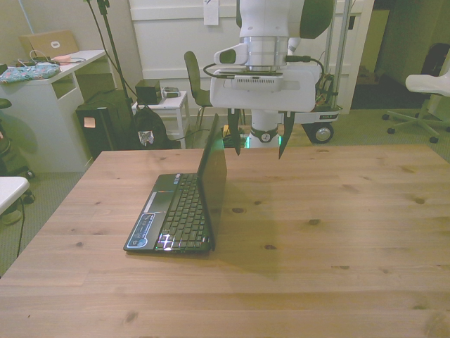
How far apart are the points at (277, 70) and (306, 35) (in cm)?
12.0
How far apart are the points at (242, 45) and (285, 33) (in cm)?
7.4
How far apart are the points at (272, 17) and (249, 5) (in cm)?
4.2
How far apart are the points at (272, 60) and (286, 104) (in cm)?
8.4
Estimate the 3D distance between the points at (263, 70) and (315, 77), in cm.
9.2
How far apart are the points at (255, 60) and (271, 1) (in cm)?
8.9
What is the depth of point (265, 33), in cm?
45.0
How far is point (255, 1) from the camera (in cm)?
43.7
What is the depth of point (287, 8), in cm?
45.0
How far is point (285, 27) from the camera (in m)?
0.463
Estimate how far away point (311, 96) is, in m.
0.490
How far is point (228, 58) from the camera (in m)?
0.492
